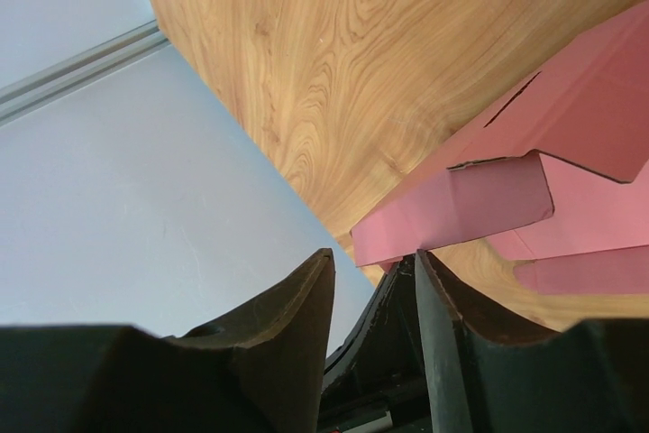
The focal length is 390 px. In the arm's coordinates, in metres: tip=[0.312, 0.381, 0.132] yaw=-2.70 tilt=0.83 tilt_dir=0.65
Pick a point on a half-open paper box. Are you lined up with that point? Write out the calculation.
Half-open paper box: at (563, 153)
Spot straight below the gripper: (407, 222)
Error right in the image ≈ 0.035 m
Error up in the image ≈ 0.062 m
Image right, in the arm's axes = (cos(yaw), sin(yaw)) = (cos(-2.70), sin(-2.70)) = (-0.904, -0.427)
Image up, in the arm's axes = (-sin(yaw), cos(yaw)) = (0.427, -0.904)
Move = error right × image right + error up × image up = 0.035 × (-0.904, -0.427) + 0.062 × (0.427, -0.904) = (-0.005, -0.071) m
Target = tip + move = (0.312, 0.381) + (-0.005, -0.071) = (0.307, 0.310) m
Distance to move = √((-0.005)² + (-0.071)²) = 0.071 m
Lined up (within 0.02 m)? 0.071 ≥ 0.02, so no
